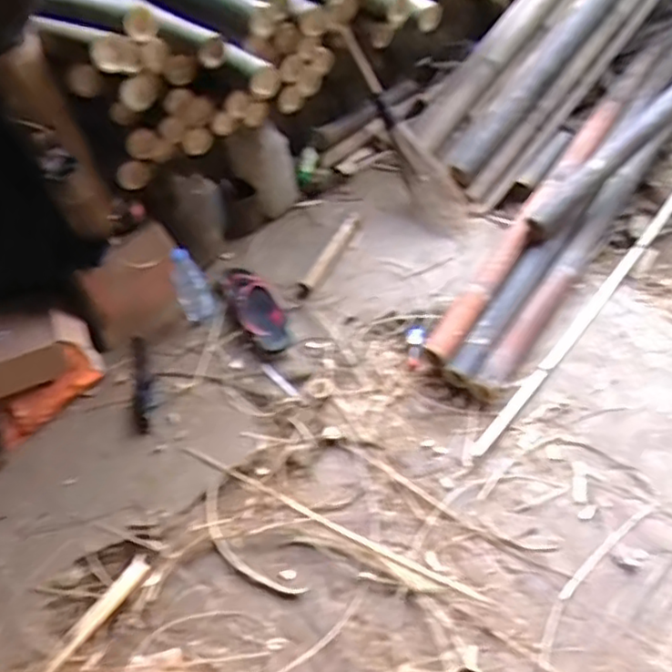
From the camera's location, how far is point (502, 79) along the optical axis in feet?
6.536

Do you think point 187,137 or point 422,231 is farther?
point 422,231

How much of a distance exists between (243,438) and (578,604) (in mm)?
791

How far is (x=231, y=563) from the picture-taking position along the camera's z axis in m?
1.415

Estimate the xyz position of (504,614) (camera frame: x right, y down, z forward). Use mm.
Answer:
(327, 542, 1305)

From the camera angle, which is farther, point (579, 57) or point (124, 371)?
point (579, 57)

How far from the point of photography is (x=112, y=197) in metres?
1.621

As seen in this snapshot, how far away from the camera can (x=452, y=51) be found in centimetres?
215.5

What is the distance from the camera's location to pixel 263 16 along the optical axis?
1.431 m

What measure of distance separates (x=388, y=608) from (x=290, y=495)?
0.312 metres

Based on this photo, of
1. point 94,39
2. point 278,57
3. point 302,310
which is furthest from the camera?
point 302,310

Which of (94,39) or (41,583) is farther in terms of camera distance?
(41,583)

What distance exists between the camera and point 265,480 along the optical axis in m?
1.536

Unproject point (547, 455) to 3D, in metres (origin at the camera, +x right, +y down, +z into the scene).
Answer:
(0.473, 0.267, 1.494)

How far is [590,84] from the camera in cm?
216.3

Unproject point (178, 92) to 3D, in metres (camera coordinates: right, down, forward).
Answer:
(-0.352, -0.544, 1.493)

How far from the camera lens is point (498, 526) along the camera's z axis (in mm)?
1404

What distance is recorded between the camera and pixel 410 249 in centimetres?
185.6

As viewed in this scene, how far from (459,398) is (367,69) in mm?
932

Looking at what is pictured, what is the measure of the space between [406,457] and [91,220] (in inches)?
35.66

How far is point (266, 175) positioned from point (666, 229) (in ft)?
3.751

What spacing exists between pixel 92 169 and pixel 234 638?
106.9 centimetres

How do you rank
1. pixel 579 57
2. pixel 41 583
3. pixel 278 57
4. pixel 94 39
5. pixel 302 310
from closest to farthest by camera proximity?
1. pixel 94 39
2. pixel 41 583
3. pixel 278 57
4. pixel 302 310
5. pixel 579 57
